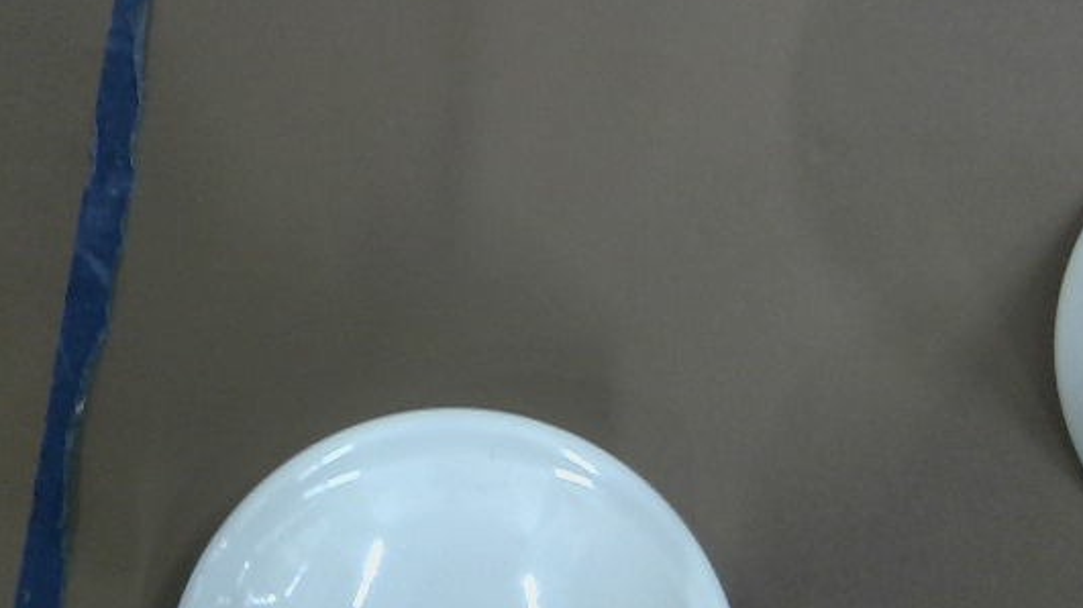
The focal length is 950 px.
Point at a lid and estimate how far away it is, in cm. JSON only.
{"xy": [449, 566], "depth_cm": 17.8}
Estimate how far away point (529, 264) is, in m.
0.190
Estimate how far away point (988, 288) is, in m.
0.191
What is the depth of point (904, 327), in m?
0.190
